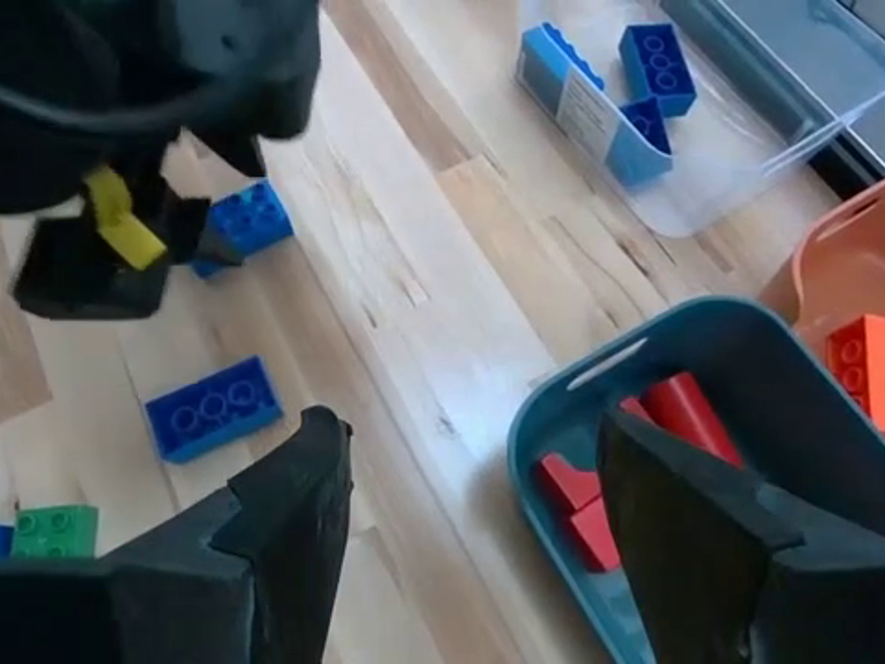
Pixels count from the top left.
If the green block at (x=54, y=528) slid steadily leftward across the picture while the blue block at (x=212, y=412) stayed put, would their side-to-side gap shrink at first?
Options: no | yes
no
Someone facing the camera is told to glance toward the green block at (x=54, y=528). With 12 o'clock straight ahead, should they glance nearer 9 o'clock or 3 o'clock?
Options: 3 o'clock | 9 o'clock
3 o'clock
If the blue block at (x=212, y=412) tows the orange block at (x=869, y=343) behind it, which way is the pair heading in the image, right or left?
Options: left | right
left
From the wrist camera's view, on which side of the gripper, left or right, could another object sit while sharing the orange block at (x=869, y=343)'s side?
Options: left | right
right
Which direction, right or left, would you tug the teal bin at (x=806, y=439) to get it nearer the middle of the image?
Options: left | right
left
